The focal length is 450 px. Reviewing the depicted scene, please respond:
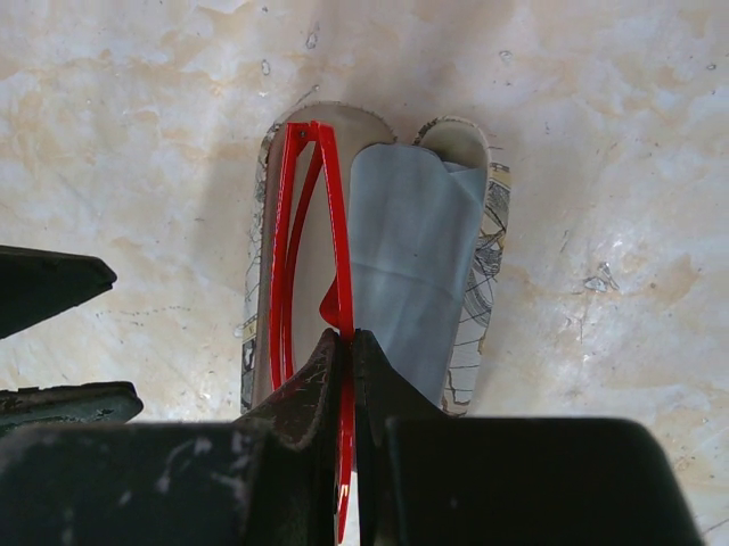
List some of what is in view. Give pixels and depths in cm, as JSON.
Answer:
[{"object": "red-framed sunglasses", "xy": [338, 228], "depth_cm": 12.1}, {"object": "light blue cloth", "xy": [410, 262], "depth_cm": 18.2}]

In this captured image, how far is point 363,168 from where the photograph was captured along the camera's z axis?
184 mm

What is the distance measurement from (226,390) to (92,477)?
232mm

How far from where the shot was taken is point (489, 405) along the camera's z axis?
0.206 meters

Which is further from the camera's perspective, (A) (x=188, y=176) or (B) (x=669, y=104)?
(A) (x=188, y=176)

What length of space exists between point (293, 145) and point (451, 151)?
59 millimetres

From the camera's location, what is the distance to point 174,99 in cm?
21.2

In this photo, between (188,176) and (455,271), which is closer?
(455,271)

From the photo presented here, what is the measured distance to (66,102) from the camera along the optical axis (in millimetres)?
230

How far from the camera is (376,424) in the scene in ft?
0.238

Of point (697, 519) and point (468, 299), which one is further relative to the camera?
point (697, 519)

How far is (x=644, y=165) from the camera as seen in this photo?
0.537 feet

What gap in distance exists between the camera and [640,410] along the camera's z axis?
0.187m

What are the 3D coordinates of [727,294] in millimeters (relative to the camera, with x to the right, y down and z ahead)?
(137, 7, 167)

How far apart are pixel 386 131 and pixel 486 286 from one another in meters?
0.082

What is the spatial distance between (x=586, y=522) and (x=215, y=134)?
21.6 centimetres

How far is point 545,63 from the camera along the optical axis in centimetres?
16.4

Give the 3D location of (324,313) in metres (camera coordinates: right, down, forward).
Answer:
(-0.013, 0.012, 0.146)
